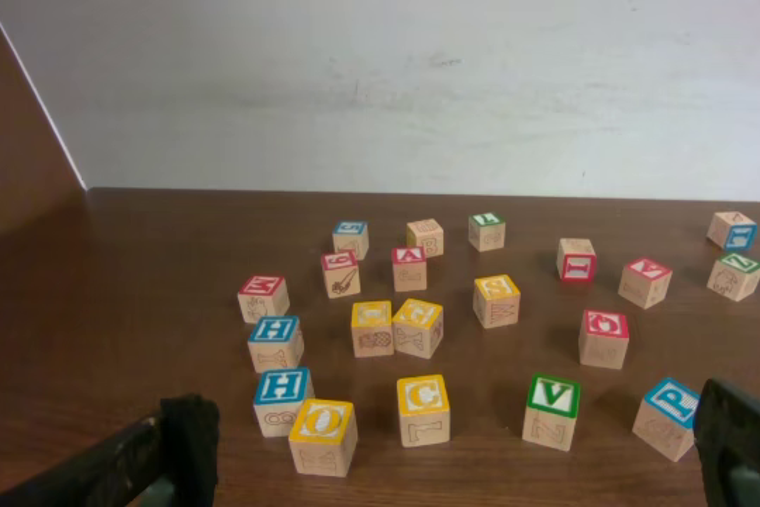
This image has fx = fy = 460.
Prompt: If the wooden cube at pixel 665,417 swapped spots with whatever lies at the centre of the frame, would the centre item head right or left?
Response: right

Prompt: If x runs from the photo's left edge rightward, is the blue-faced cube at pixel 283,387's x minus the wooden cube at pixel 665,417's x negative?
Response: yes

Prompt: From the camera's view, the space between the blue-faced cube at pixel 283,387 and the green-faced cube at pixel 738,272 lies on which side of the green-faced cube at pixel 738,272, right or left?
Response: left

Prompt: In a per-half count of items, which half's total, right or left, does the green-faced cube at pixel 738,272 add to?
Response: right

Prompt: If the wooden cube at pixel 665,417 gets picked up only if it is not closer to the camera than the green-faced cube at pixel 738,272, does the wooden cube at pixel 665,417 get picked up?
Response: no

